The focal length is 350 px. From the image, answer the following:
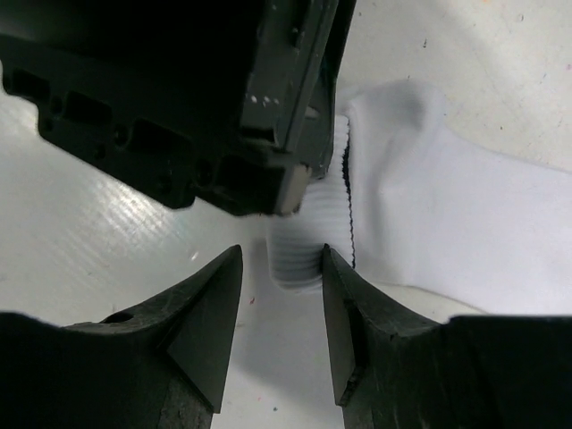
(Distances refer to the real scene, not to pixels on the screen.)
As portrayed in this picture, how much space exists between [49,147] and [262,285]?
115 millimetres

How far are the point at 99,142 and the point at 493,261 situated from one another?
0.617 ft

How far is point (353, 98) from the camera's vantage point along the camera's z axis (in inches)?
6.65

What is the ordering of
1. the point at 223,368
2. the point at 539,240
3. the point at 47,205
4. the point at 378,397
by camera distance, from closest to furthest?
the point at 378,397, the point at 223,368, the point at 47,205, the point at 539,240

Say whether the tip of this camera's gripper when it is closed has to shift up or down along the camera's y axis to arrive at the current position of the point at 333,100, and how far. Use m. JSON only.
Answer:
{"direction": "up", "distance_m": 0.058}

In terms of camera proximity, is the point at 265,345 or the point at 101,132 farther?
the point at 265,345

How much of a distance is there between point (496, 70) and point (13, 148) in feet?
0.763

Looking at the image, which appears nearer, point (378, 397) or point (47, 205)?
point (378, 397)

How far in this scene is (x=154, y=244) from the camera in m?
0.164

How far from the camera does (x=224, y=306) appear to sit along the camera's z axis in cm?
11.5

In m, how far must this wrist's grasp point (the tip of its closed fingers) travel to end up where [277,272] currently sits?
0.009

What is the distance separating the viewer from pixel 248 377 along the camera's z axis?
17.3 centimetres

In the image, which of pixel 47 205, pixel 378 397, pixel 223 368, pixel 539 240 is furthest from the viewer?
pixel 539 240

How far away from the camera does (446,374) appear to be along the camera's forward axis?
0.117ft

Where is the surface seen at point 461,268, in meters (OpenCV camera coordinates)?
(0.088, 0.029, 0.182)

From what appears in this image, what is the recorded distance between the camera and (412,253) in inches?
7.02

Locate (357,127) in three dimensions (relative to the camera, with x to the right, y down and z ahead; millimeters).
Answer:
(30, -41, 168)

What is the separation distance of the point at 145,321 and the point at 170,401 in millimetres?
17

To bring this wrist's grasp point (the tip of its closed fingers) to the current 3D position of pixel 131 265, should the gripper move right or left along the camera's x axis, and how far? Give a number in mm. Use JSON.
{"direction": "left", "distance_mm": 70}

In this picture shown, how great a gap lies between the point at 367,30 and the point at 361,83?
2.5 centimetres

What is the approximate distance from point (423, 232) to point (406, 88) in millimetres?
72

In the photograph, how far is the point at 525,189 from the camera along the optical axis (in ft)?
0.601

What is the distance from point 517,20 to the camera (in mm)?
176

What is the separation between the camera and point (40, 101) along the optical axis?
0.259 ft

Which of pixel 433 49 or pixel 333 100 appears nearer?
pixel 333 100

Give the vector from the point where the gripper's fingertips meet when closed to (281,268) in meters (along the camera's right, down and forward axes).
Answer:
(0.000, 0.006, 0.004)

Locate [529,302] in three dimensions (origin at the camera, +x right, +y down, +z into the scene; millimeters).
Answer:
(128, 49, 188)
